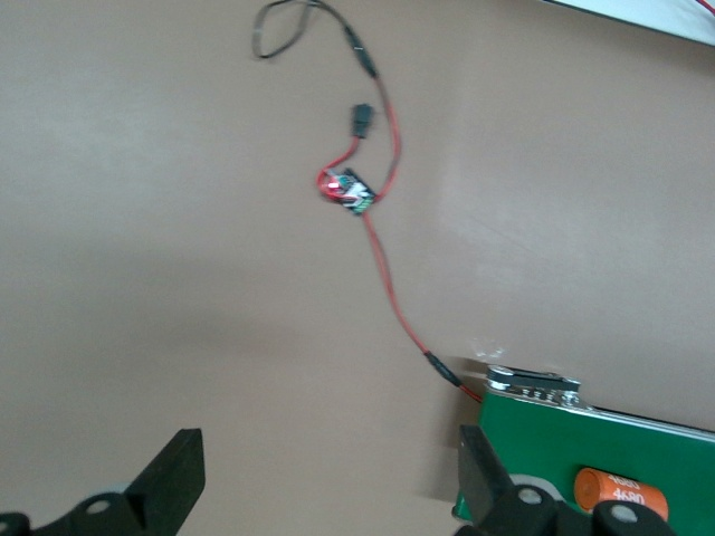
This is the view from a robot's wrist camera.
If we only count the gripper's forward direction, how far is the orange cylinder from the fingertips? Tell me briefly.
About 11.3 inches along the axis.
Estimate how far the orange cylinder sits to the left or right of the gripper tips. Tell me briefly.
Estimate: 10.4 inches right.
